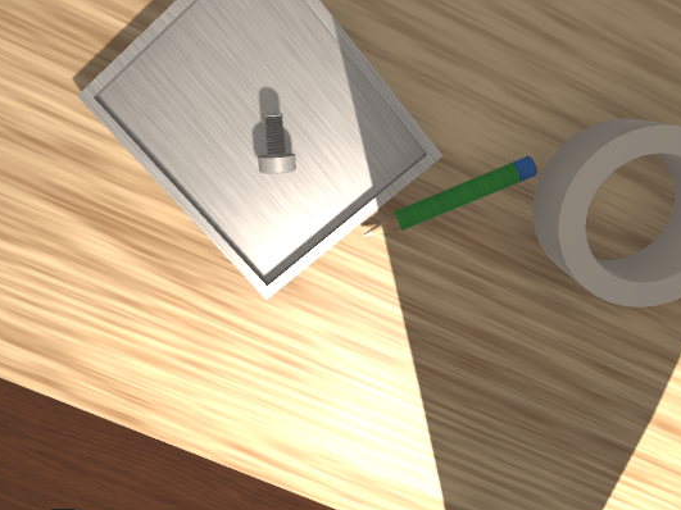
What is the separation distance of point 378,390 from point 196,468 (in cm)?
81.0

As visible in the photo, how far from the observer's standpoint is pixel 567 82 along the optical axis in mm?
404

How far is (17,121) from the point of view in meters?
0.399

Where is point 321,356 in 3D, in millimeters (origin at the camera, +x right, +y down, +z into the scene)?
(-13, 71, 448)

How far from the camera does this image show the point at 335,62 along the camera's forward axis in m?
0.393

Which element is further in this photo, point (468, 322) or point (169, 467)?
point (169, 467)

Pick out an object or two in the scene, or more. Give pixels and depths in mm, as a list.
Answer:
- marker [457,196]: 407 mm
- bolt [276,149]: 391 mm
- tray [219,104]: 397 mm

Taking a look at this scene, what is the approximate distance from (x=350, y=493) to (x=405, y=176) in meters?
0.240

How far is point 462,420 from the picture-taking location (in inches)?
18.31

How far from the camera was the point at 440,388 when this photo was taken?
18.02 inches

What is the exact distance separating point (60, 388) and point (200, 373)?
0.327ft

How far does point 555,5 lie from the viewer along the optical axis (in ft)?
1.284

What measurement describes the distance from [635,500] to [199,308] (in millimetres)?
351

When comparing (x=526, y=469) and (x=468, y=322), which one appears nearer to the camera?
(x=468, y=322)

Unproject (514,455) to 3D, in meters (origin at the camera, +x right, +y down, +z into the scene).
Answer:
(0.127, 0.146, 0.474)

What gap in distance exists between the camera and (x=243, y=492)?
1.173 m

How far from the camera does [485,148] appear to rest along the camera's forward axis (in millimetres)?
413

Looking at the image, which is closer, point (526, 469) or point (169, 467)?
point (526, 469)
